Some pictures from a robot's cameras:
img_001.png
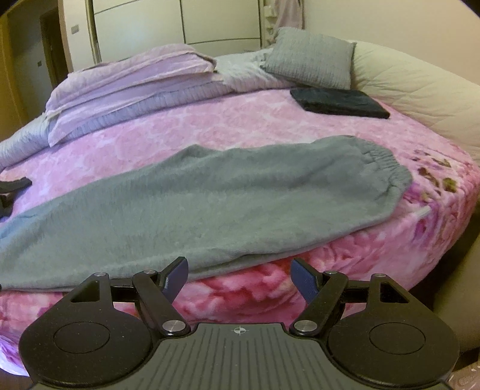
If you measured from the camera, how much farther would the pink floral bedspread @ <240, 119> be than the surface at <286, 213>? 33.7 cm
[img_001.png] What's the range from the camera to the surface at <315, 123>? 57.6 cm
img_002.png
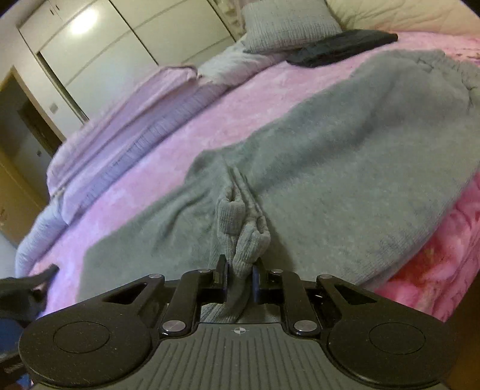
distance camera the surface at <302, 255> 13.4 cm
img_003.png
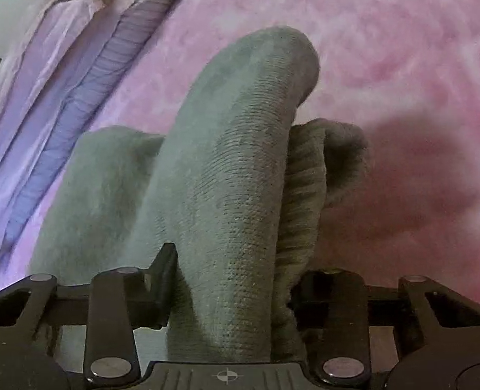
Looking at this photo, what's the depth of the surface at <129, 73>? 71.9 cm
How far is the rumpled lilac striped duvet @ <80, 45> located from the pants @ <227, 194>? 70.6 cm
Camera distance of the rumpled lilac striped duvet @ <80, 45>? 67.5 cm
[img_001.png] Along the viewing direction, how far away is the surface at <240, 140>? 52.6 cm
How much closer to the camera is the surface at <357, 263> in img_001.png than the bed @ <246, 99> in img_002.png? 30.5 cm
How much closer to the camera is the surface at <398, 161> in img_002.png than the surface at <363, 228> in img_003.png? 4.7 cm
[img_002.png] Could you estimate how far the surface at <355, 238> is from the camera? 12.1 cm
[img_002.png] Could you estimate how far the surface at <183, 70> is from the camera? 62.2 cm
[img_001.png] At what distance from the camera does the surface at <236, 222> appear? 28.8 cm
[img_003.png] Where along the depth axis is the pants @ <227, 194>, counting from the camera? 10.6 cm
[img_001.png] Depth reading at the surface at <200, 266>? 24.3 cm
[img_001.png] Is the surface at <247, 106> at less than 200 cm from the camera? yes
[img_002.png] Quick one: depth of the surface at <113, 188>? 70.6 cm
